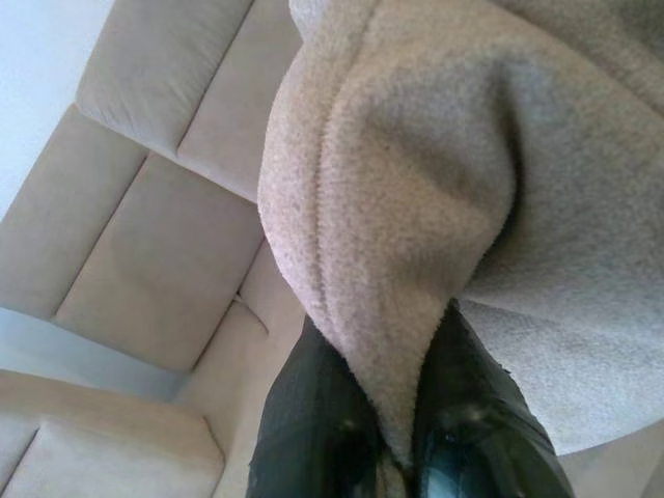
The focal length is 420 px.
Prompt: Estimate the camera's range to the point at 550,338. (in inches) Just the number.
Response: 3.8

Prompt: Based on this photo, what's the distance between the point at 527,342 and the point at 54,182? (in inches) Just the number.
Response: 46.4

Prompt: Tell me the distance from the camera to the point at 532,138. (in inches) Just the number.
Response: 2.4

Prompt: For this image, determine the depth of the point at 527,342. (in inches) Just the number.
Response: 3.9

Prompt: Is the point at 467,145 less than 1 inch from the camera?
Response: no

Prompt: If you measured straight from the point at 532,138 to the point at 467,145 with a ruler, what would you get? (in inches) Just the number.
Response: 0.4

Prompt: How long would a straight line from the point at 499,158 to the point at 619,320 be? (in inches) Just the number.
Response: 1.5

